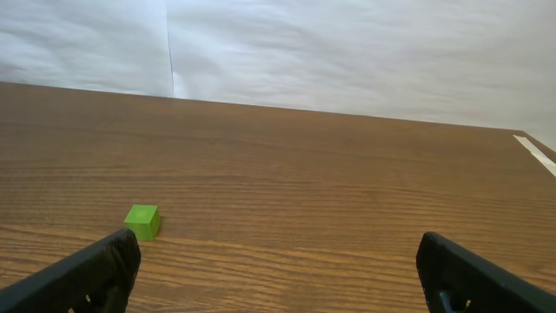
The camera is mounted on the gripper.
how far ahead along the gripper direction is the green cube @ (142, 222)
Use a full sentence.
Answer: The approach-axis offset between the TCP and the green cube @ (142, 222) is 15.4 centimetres.
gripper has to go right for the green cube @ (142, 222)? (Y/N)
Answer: N
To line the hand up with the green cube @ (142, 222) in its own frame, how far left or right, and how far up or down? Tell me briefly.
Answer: Go 14.4 centimetres to the left and 12.4 centimetres down.
